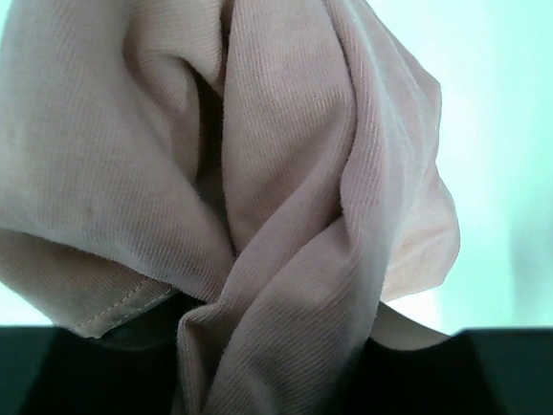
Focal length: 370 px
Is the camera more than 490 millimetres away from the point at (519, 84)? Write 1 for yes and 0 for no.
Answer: 0
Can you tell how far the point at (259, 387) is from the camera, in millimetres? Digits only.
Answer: 69
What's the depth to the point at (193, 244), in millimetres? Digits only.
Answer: 88
